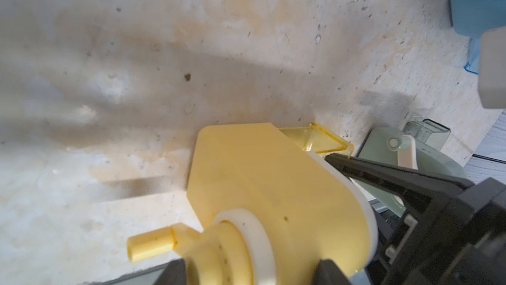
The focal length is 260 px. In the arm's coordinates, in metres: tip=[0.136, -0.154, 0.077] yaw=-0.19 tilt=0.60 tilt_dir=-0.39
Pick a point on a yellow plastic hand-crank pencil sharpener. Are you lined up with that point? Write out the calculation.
Yellow plastic hand-crank pencil sharpener: pixel (277, 216)
Going straight down, the gripper lands at: (239, 261)
Error right in the picture ~ 0.016 m
Error up in the picture ~ 0.013 m
Picture right, in the arm's axes = (cos(yaw), sin(yaw)) = (cos(-0.19), sin(-0.19)) = (0.982, -0.189)
Picture up, in the arm's axes = (-sin(yaw), cos(yaw)) = (0.189, 0.982)
Move = error right * picture right + error up * picture up = 0.016 * (0.982, -0.189) + 0.013 * (0.189, 0.982) = (0.018, 0.010) m
Target = tip + move = (0.136, -0.154) + (0.018, 0.010) = (0.154, -0.144) m
Distance to move = sqrt(0.018**2 + 0.010**2) = 0.021 m
Lined up (within 0.02 m)? 0.021 >= 0.02, so no
